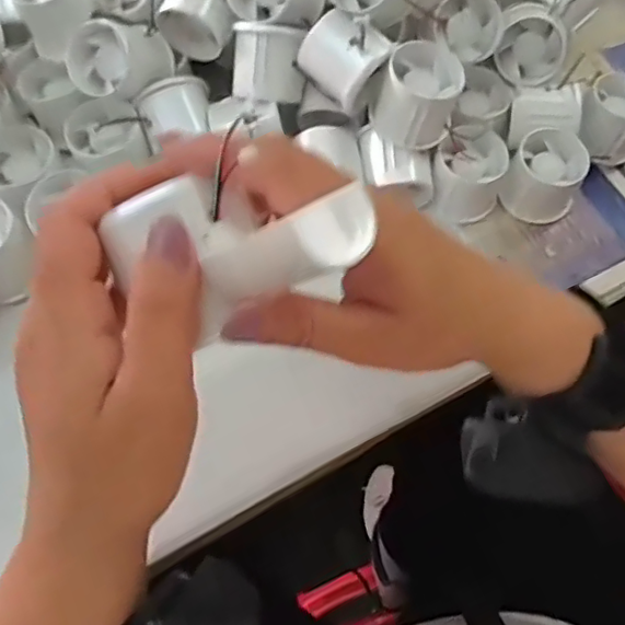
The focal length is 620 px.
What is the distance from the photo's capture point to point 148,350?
205mm

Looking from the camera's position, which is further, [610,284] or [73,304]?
[610,284]

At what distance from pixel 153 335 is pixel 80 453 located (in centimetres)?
4.4

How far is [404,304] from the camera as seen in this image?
22.4 centimetres

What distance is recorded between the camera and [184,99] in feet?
1.458

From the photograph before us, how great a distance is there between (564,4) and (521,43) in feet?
0.186

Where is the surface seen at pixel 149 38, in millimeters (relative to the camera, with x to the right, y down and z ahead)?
(-117, -200, 435)

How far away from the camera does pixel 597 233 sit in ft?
1.483

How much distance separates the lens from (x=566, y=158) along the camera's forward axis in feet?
1.414

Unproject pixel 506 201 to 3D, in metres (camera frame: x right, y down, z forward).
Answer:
(0.150, -0.087, 0.456)

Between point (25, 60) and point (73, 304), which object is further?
point (25, 60)

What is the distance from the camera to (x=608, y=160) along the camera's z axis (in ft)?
1.490

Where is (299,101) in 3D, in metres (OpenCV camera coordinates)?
(-0.008, -0.157, 0.439)

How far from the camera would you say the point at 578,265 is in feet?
1.452

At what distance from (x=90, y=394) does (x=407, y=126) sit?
273mm

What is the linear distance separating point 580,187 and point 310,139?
21.9 centimetres

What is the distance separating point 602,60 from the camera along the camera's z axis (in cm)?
51.1

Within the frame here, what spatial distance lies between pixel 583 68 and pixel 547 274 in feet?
0.717

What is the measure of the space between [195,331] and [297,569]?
0.929 m

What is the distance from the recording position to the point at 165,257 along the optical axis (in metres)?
0.205

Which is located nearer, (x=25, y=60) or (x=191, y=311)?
(x=191, y=311)
